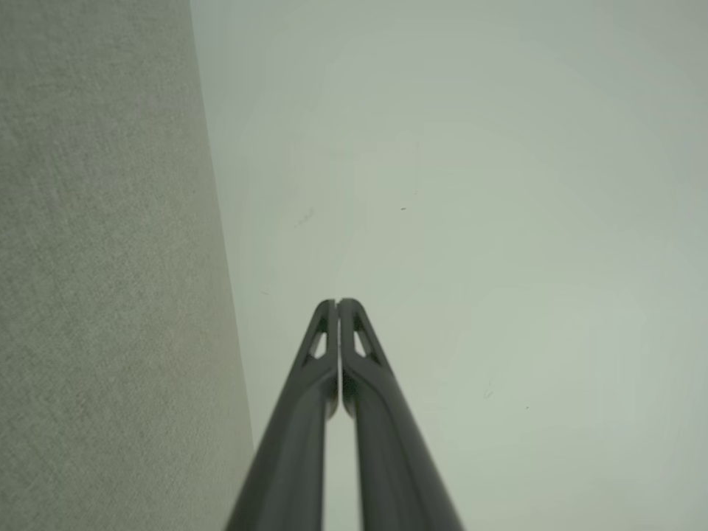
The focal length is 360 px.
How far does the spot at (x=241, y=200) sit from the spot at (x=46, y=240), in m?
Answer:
0.438
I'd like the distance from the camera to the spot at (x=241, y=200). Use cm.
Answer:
55.9
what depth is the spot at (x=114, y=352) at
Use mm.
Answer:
180
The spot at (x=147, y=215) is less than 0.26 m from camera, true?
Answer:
yes
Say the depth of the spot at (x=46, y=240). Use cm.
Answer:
13.4
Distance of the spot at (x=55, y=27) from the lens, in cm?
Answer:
13.1
